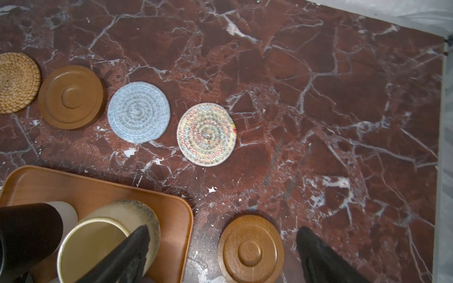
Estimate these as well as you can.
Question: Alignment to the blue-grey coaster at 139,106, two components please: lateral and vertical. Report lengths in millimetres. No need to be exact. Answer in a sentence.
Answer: Lining the jaws up with the blue-grey coaster at 139,106 requires a translation of 141 millimetres to the left and 13 millimetres up.

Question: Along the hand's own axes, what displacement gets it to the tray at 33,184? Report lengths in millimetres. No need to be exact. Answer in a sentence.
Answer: In the tool frame, the offset from the fingertips to the tray at 33,184 is 309 millimetres to the left, 90 millimetres down and 150 millimetres forward.

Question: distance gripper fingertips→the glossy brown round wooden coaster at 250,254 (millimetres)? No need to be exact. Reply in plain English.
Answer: Straight-line range from the fingertips to the glossy brown round wooden coaster at 250,254: 216 millimetres.

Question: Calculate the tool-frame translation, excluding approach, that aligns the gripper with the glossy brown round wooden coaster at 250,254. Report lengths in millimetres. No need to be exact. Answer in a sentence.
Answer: The sideways and vertical offset from the gripper's axis to the glossy brown round wooden coaster at 250,254 is 53 millimetres to the right and 186 millimetres down.

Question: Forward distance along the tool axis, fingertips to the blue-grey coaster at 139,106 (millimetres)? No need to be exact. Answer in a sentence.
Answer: For the fingertips to be even with the blue-grey coaster at 139,106, the arm must advance 222 millimetres.

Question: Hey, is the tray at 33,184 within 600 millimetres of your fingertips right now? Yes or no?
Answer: yes

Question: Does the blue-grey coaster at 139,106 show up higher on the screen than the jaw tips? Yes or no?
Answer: Yes.

